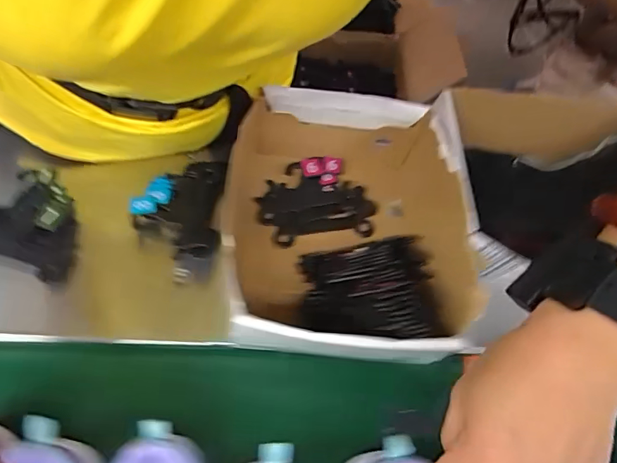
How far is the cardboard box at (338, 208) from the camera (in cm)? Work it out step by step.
Opposite edges: (353, 93), (353, 357)
Real size ≈ 24.7 cm
Size in the image = 357 − 93 = 264 px
Focal length ≈ 460 px
Distance = focal length × real size ÷ size in the image = 460 × 24.7 ÷ 264 = 43.0 cm
